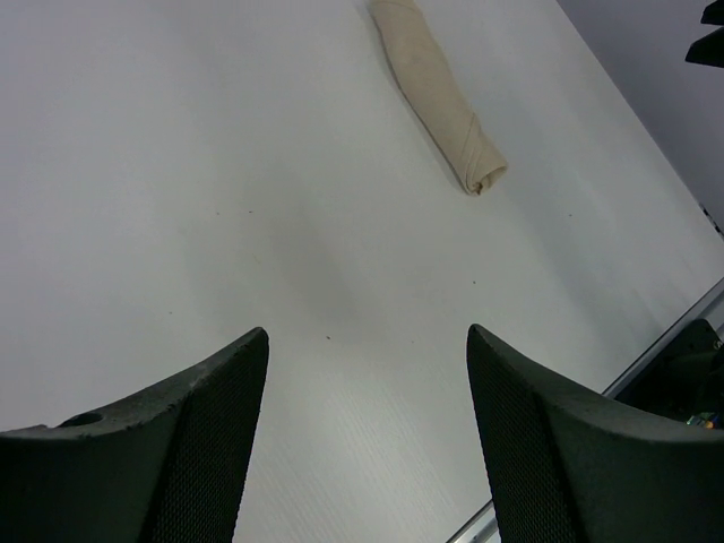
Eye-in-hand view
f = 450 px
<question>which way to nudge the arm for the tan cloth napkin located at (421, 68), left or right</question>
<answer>Right.</answer>
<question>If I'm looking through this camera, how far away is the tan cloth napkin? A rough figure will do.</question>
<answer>Roughly 19 inches.</answer>
